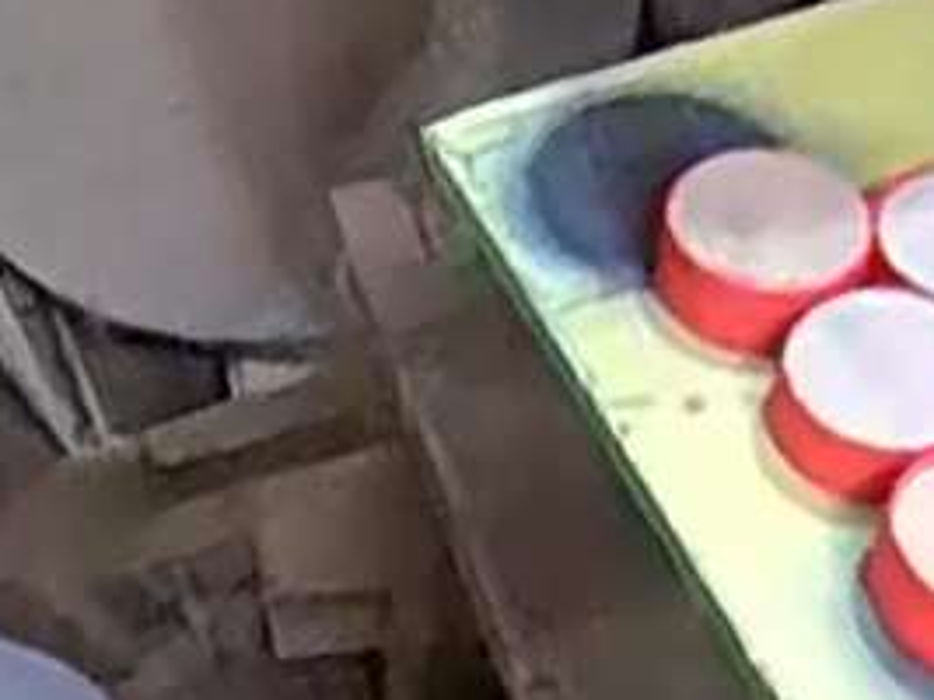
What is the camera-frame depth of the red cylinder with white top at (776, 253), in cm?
24.8
